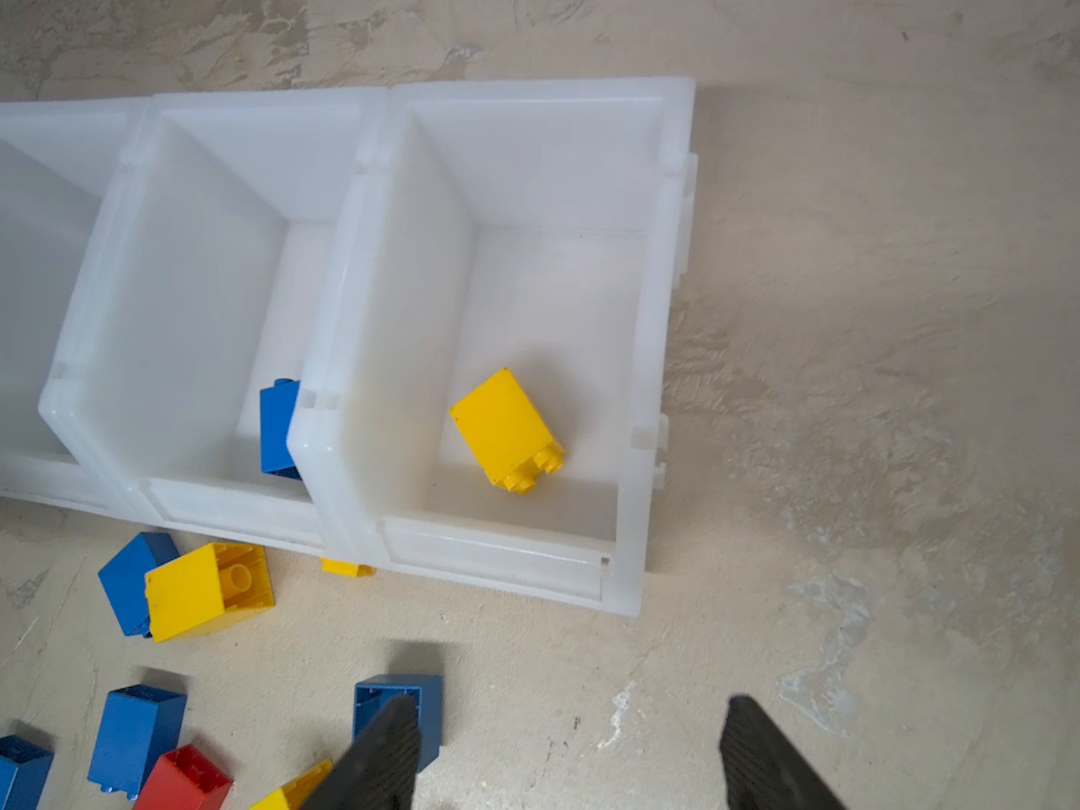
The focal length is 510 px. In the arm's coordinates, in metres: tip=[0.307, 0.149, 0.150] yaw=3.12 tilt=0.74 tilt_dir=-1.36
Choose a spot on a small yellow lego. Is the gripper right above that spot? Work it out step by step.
Small yellow lego: at (516, 448)
Where the gripper would land: (629, 644)
Gap right in the image: about -0.042 m
Gap up in the image: about 0.075 m
Image right, in the arm's axes = (cos(yaw), sin(yaw)) = (cos(3.12), sin(3.12)) = (-1.000, 0.022)
Image up, in the arm's axes = (-sin(yaw), cos(yaw)) = (-0.022, -1.000)
Move = gap right * image right + gap up * image up = -0.042 * (-1.000, 0.022) + 0.075 * (-0.022, -1.000) = (0.040, -0.076) m
Goal = tip + move = (0.307, 0.149) + (0.040, -0.076) = (0.347, 0.073) m
Distance to move = sqrt(0.040^2 + (-0.076)^2) = 0.086 m
Lined up (within 0.02 m)? 0.086 >= 0.02, so no
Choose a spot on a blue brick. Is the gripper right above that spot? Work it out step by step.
Blue brick: at (151, 549)
Where the gripper would land: (629, 644)
Gap right in the image: about -0.245 m
Gap up in the image: about 0.041 m
Image right, in the arm's axes = (cos(yaw), sin(yaw)) = (cos(3.12), sin(3.12)) = (-1.000, 0.022)
Image up, in the arm's axes = (-sin(yaw), cos(yaw)) = (-0.022, -1.000)
Move = gap right * image right + gap up * image up = -0.245 * (-1.000, 0.022) + 0.041 * (-0.022, -1.000) = (0.244, -0.046) m
Goal = tip + move = (0.307, 0.149) + (0.244, -0.046) = (0.551, 0.103) m
Distance to move = sqrt(0.244^2 + (-0.046)^2) = 0.248 m
Lined up (within 0.02 m)? 0.248 >= 0.02, so no
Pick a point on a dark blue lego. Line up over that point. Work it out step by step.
Dark blue lego: at (5, 777)
Where the gripper would land: (629, 644)
Gap right in the image: about -0.314 m
Gap up in the image: about -0.063 m
Image right, in the arm's axes = (cos(yaw), sin(yaw)) = (cos(3.12), sin(3.12)) = (-1.000, 0.022)
Image up, in the arm's axes = (-sin(yaw), cos(yaw)) = (-0.022, -1.000)
Move = gap right * image right + gap up * image up = -0.314 * (-1.000, 0.022) + (-0.063) * (-0.022, -1.000) = (0.315, 0.056) m
Goal = tip + move = (0.307, 0.149) + (0.315, 0.056) = (0.622, 0.205) m
Distance to move = sqrt(0.315^2 + 0.056^2) = 0.320 m
Already lined up (within 0.02 m)? 0.320 >= 0.02, so no
